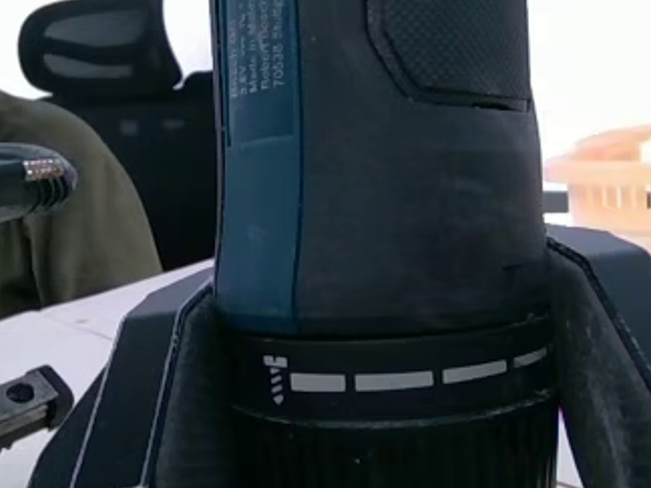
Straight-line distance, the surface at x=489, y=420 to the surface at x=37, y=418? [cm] Approx. 11.1 cm.
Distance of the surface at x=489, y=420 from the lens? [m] Approx. 0.080 m.
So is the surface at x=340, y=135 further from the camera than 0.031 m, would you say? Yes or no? Yes.
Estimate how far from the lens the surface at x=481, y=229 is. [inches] Approx. 3.1 in.
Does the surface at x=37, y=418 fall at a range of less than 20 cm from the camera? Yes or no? Yes.
